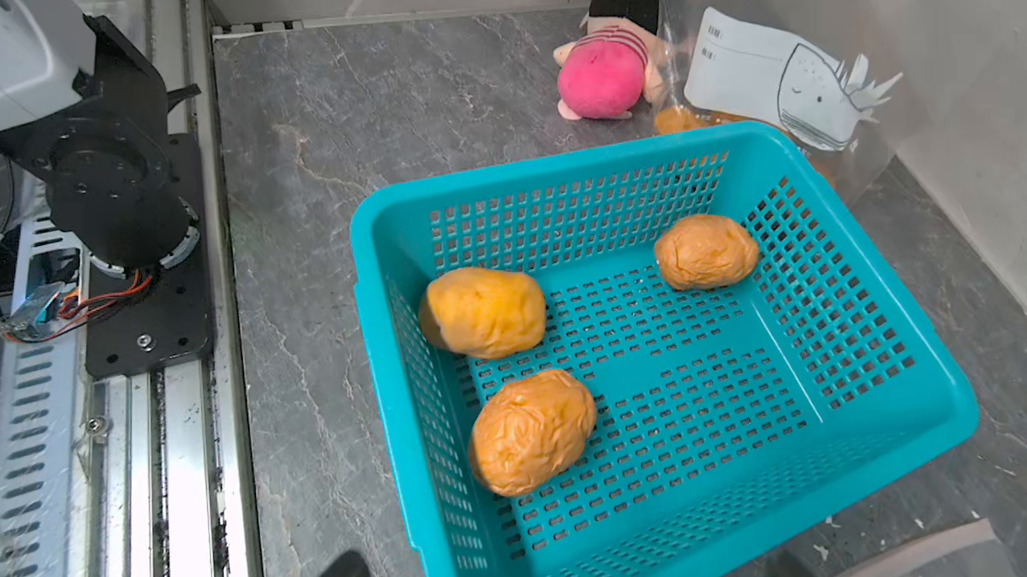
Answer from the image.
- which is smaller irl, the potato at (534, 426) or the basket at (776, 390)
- The potato
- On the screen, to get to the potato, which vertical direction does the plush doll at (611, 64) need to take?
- Down
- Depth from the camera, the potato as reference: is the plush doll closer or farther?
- Farther
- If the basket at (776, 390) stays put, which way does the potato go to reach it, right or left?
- Right
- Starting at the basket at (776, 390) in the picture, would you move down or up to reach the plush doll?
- Up
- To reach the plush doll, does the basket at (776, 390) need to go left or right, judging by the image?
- Left
